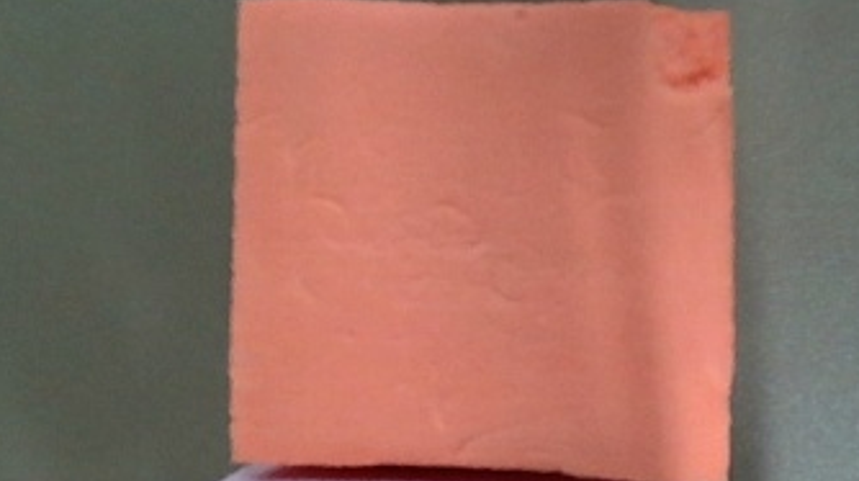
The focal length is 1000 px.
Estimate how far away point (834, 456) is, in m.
0.173
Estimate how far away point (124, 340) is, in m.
0.188
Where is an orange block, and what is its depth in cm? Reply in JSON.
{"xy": [484, 258], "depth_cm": 12.1}
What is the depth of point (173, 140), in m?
0.186
